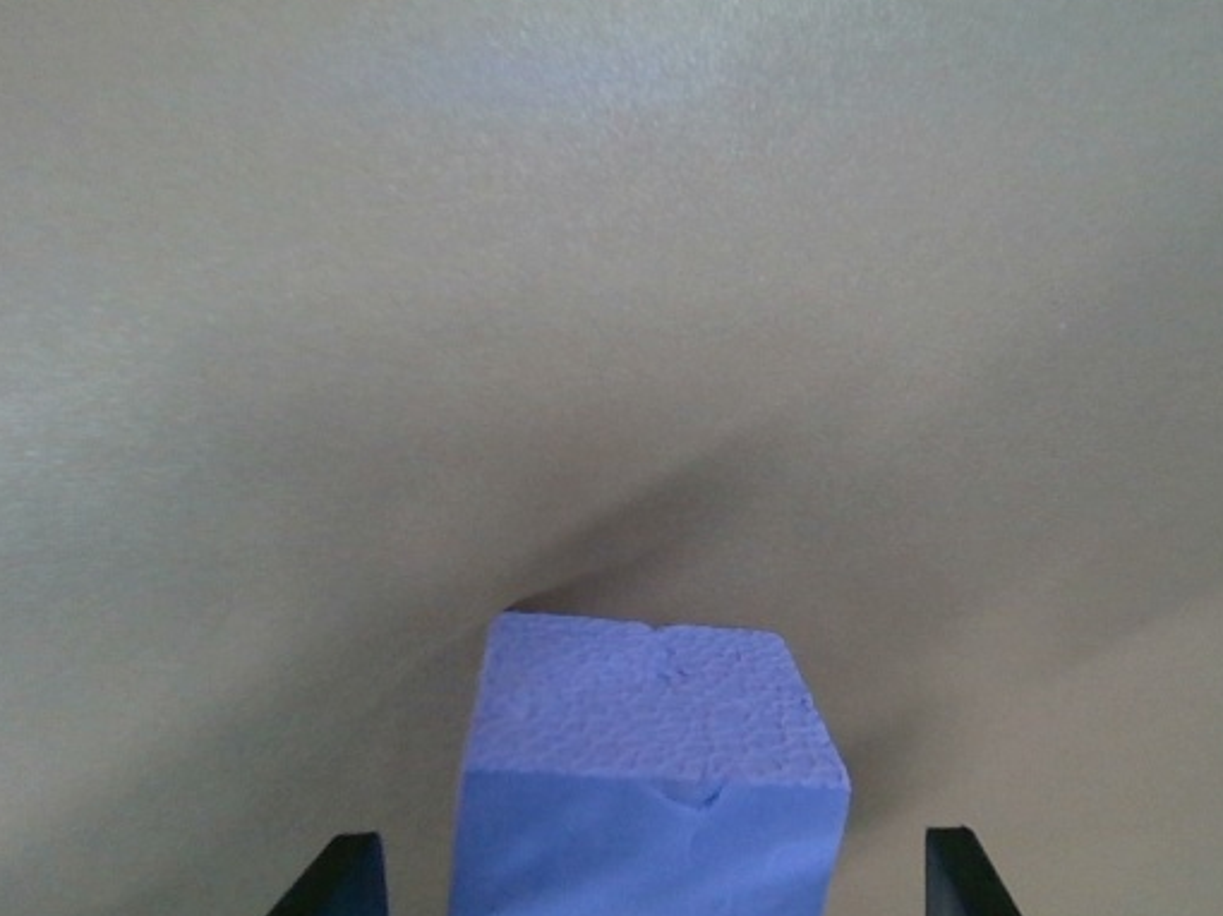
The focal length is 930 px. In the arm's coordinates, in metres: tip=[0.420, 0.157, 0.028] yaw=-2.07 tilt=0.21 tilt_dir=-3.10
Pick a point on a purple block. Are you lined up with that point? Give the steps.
Purple block: pixel (653, 818)
Going straight down, the gripper lands at: (659, 842)
Offset right in the picture: about -0.001 m
Offset up in the picture: about 0.019 m
Picture right, in the arm's axes = (cos(yaw), sin(yaw)) = (cos(-2.07), sin(-2.07)) = (-0.479, -0.878)
Picture up, in the arm's axes = (-sin(yaw), cos(yaw)) = (0.878, -0.479)
Move = offset right * picture right + offset up * picture up = -0.001 * (-0.479, -0.878) + 0.019 * (0.878, -0.479) = (0.017, -0.008) m
New position = tip + move = (0.420, 0.157) + (0.017, -0.008) = (0.437, 0.149) m
Length of the move = sqrt(0.017^2 + (-0.008)^2) = 0.019 m
Lined up (within 0.02 m)? 0.019 < 0.02, so yes
